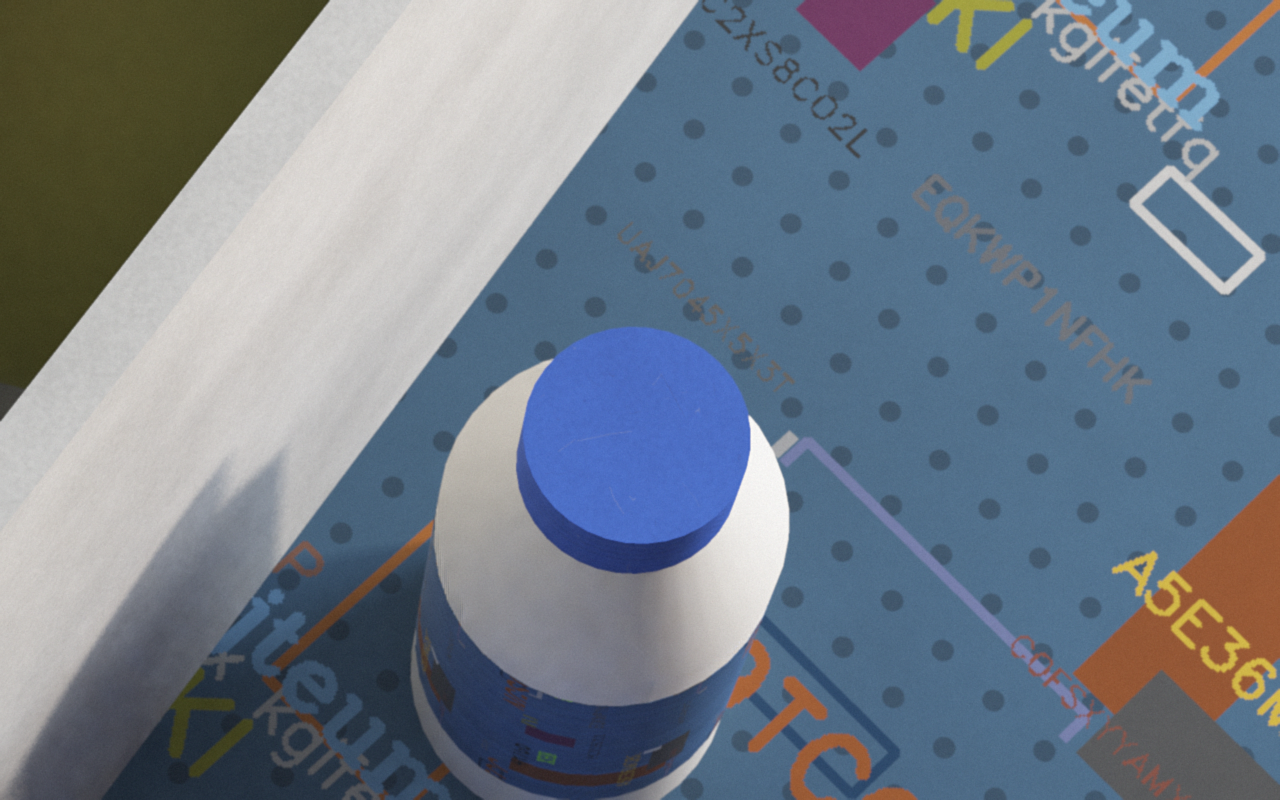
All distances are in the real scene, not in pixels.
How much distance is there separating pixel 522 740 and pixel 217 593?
0.170ft

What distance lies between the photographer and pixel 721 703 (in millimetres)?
688

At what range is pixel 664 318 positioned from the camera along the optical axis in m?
0.74

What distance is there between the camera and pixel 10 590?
1.866 feet

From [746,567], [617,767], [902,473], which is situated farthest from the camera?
[902,473]

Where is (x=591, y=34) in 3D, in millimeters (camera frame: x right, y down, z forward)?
(-7, -53, 695)

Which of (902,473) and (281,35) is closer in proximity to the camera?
(281,35)

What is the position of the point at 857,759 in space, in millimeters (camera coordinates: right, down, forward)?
(33, 55, 723)

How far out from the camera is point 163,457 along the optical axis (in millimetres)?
602

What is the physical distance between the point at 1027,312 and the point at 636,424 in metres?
0.14

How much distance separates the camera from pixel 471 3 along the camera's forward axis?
1.985ft

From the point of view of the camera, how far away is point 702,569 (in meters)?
0.64

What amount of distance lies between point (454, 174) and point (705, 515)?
2.93 inches

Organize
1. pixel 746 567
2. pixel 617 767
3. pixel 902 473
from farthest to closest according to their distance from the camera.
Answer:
pixel 902 473, pixel 617 767, pixel 746 567

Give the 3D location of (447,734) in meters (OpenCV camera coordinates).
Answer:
(-0.028, 0.049, 0.703)

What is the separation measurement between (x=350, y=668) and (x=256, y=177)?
0.17m

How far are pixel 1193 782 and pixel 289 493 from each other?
146 millimetres

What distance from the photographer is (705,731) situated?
0.70m

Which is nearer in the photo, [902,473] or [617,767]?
[617,767]

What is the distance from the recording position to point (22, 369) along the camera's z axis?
68.4 cm

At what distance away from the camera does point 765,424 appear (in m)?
0.74

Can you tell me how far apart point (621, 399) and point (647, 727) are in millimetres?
65

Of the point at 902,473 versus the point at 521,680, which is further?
the point at 902,473
